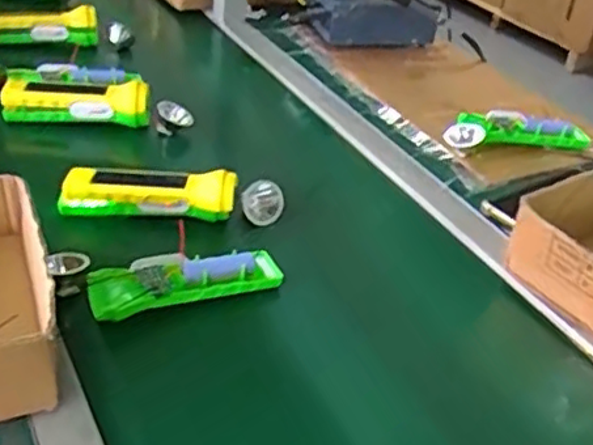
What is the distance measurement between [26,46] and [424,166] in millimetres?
589

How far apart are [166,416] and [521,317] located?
358 millimetres

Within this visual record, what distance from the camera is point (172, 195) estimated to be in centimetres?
75.5

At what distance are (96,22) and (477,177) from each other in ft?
1.972

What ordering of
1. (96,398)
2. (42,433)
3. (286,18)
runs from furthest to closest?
(286,18)
(96,398)
(42,433)

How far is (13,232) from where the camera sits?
26.76 inches

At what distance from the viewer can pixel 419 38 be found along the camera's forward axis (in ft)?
4.005

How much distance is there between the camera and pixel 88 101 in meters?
0.894

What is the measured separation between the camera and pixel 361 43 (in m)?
1.205

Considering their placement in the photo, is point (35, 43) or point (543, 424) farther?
point (35, 43)

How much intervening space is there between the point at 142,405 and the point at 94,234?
171 mm

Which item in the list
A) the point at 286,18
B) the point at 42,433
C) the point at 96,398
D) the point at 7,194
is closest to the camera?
the point at 42,433

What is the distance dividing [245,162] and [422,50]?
0.337 meters

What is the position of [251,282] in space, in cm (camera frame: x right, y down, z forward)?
(-4.0, 5.3, 68.7)

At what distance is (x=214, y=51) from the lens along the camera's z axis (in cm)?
126.4

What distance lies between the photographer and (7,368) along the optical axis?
50.3 centimetres

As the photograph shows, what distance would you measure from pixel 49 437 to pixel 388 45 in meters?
0.870

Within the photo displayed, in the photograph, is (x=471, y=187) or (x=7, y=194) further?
(x=471, y=187)

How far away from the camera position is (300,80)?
1.074m

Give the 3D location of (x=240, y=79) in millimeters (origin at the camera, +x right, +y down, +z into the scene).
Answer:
(-94, -238, 1269)

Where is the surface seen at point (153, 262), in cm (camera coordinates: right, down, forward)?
(-12.6, 3.5, 67.8)

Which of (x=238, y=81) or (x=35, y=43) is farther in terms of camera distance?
(x=238, y=81)

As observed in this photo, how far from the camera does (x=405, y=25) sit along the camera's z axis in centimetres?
118.2
